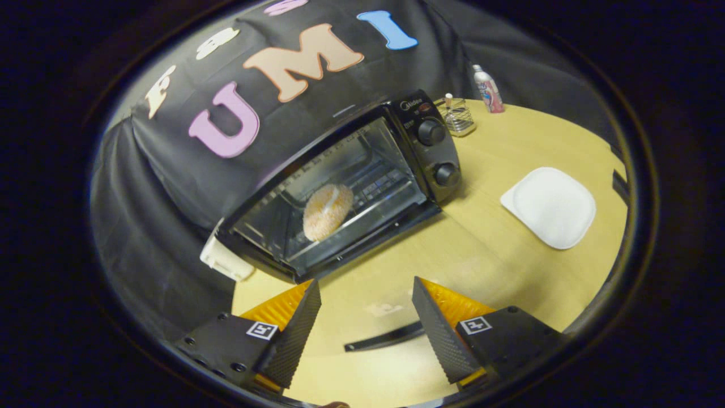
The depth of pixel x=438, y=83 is 549 millimetres.
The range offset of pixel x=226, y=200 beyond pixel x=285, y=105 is 146 millimetres.
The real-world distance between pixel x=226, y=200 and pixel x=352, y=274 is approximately 718 millimetres.
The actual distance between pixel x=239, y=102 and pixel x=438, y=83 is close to 779 millimetres.
